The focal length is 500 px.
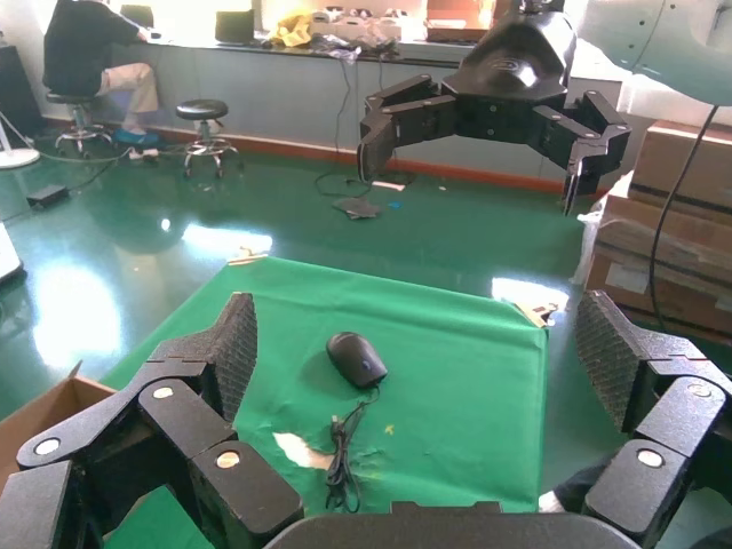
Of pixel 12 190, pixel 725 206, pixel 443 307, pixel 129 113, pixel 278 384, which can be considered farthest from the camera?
pixel 129 113

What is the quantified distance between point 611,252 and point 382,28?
5.986 feet

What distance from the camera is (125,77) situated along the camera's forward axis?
3154 millimetres

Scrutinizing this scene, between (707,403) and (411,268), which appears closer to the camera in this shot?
(707,403)

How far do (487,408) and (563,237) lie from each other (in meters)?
1.940

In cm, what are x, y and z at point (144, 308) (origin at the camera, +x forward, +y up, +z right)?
(190.8, -12.8, -83.4)

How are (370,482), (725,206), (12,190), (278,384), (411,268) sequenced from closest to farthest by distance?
(370,482), (278,384), (725,206), (411,268), (12,190)

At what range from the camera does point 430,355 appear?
73.7 centimetres

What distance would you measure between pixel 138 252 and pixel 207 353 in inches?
91.43

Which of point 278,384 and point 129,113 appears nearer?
point 278,384

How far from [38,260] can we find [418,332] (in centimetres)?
201.4

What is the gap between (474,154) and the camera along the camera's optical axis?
2.885 meters

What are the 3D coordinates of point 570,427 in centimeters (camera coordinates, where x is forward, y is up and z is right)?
(146.1, -45.9, 61.4)

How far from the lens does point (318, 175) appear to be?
9.724ft

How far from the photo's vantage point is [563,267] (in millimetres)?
2161

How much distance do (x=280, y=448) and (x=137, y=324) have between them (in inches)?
55.79

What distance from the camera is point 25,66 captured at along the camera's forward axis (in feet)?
11.273

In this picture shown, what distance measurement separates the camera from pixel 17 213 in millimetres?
2497

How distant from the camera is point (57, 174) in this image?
9.550 ft

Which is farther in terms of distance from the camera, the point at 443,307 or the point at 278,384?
the point at 443,307

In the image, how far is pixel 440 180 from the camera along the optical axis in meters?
2.924

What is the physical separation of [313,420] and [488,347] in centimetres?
28.8

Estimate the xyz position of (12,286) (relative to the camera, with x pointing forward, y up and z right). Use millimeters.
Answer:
(1988, -48, -1382)
